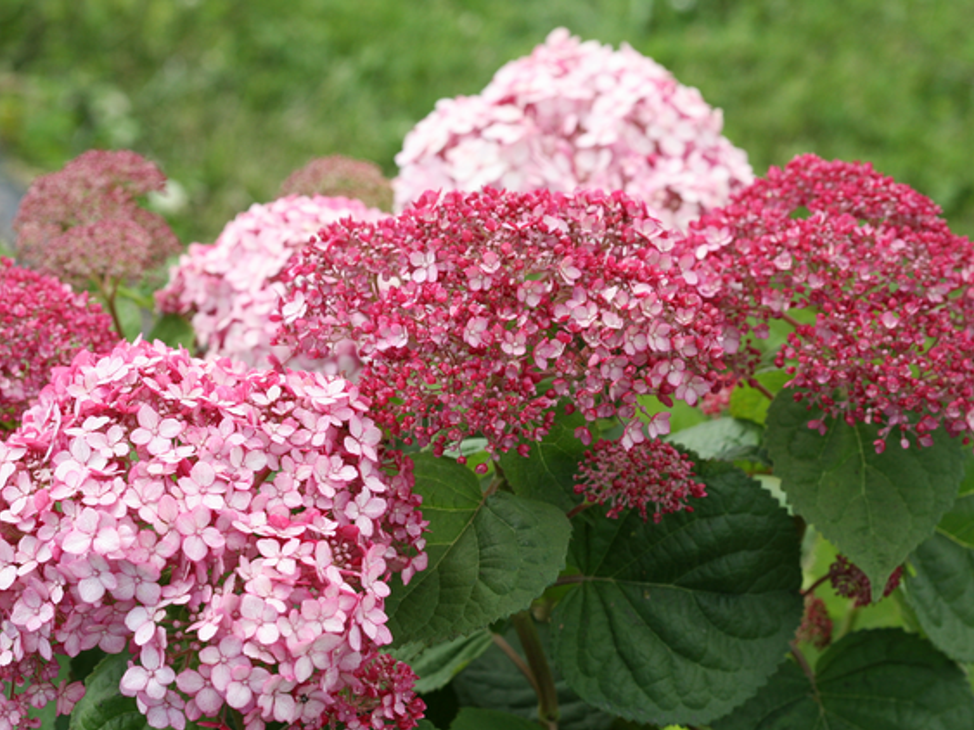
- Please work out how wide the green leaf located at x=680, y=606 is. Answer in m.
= 0.085
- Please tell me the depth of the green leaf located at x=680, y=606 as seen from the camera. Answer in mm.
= 587
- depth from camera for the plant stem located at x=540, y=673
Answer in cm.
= 62.0
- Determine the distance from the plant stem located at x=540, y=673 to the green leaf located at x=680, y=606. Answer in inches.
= 2.3
